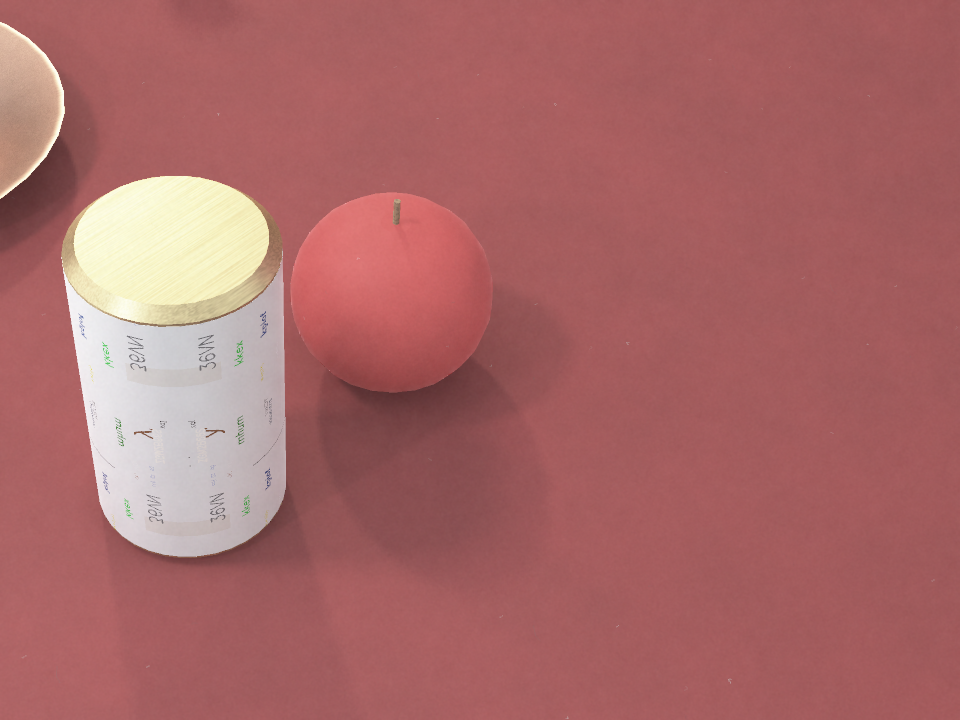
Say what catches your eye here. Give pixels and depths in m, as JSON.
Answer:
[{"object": "can", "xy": [181, 361], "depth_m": 0.453}]

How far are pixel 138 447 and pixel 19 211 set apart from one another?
7.96 inches

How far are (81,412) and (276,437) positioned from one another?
10.0 cm

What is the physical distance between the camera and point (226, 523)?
51.6 centimetres

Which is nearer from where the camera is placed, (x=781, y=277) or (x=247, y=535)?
(x=247, y=535)

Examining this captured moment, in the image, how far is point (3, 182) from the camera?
24.63 inches

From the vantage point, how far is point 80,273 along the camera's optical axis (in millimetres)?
448

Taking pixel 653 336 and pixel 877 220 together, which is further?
pixel 877 220

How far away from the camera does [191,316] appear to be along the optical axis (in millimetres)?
443

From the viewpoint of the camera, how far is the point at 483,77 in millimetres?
735

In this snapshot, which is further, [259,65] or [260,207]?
[259,65]

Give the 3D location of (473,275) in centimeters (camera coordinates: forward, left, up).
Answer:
(55.5, 0.2, 3.1)

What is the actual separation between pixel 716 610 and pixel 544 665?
0.07 m

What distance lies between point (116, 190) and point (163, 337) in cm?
5.8

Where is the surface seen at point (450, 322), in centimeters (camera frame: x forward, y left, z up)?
(54.9, 1.1, 1.3)

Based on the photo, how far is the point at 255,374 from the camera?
47.5 cm

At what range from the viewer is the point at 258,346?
0.47 m

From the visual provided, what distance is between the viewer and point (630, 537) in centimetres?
55.0
